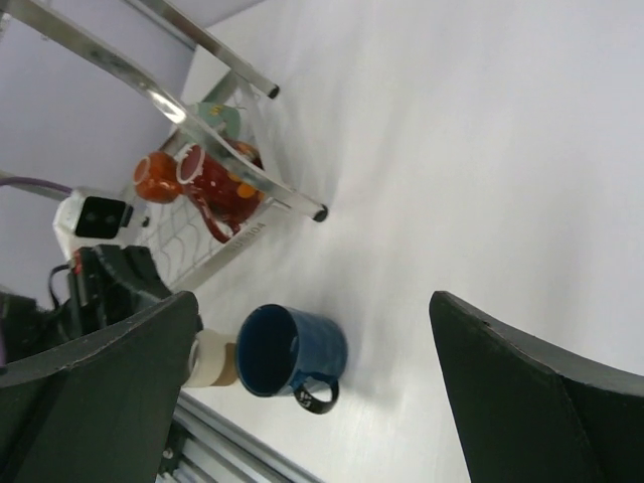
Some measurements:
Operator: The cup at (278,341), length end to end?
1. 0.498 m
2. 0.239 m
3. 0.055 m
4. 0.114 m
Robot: 4
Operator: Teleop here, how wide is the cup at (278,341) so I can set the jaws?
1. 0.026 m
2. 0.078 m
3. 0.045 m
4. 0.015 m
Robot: 2
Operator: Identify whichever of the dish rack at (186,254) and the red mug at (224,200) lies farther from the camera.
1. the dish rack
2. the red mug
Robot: 1
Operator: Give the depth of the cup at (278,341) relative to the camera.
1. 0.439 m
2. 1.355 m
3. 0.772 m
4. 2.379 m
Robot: 1
